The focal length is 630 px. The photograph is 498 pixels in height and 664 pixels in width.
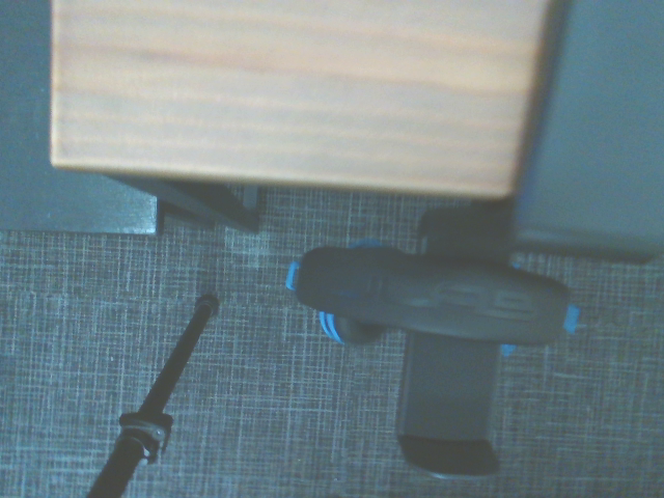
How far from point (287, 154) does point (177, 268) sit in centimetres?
80.6

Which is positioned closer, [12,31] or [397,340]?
[12,31]

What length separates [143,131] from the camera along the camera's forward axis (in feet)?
0.504

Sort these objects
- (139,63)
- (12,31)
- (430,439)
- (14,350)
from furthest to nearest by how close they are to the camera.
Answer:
(14,350) > (12,31) > (430,439) > (139,63)

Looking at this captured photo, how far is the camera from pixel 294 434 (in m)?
0.927

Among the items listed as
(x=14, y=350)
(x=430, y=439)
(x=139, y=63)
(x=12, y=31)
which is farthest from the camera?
(x=14, y=350)

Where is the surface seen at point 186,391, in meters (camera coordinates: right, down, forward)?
(-0.214, 0.216, 0.920)

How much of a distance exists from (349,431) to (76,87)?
84.6 centimetres

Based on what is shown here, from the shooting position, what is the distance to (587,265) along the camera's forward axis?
3.181 ft

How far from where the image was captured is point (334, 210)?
93.5 centimetres

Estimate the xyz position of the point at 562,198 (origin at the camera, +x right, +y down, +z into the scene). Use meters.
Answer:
(0.055, -0.011, 0.152)

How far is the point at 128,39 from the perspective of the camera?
0.149 metres

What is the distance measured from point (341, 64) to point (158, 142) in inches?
1.91

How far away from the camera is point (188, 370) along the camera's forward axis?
0.922 m

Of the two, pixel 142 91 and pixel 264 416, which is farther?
pixel 264 416

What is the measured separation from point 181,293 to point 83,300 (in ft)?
0.457

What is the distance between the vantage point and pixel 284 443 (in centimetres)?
92.6

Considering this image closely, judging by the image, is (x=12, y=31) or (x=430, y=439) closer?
(x=430, y=439)

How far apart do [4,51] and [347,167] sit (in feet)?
1.272

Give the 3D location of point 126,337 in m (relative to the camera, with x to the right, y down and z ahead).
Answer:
(-0.303, 0.138, 0.924)

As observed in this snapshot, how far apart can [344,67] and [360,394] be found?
32.54 inches

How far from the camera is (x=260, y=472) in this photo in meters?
0.923

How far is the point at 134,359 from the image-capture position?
36.36 inches
